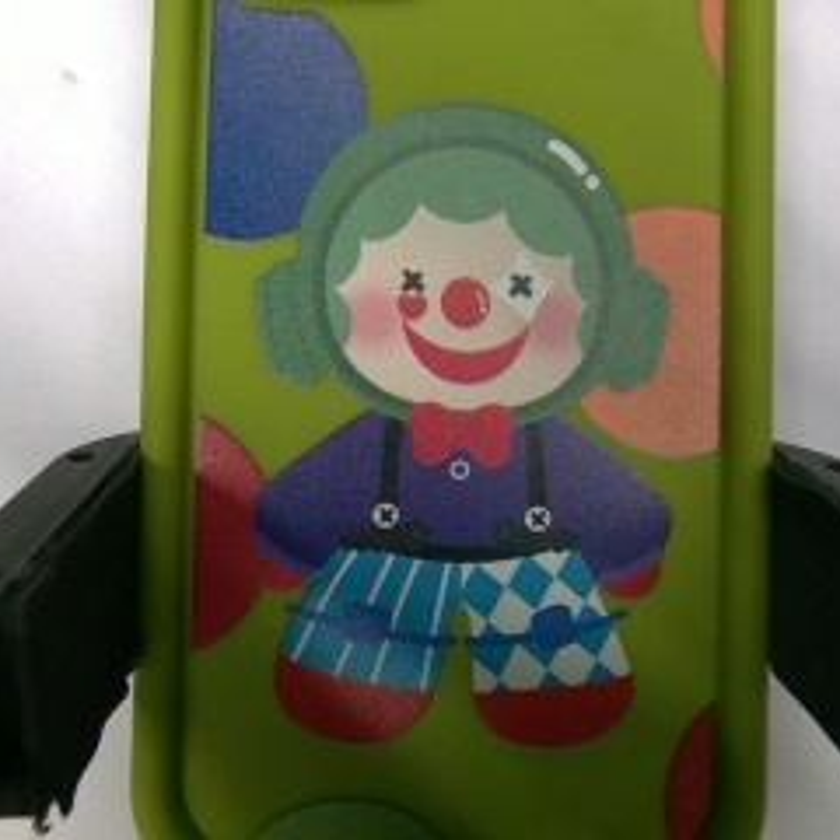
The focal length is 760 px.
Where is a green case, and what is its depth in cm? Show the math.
Pixel: (456, 439)
Endpoints: (145, 416), (768, 422)
Size in pixels = √((768 - 145)² + (422 - 416)²) = 623 px
Physical size ≈ 6.5 cm
Distance from the camera = focal length × physical size / size in pixels = 760 × 6.5 / 623 = 7.9 cm
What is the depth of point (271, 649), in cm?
7.8
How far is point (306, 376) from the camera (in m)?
0.080
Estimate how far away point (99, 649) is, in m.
0.071
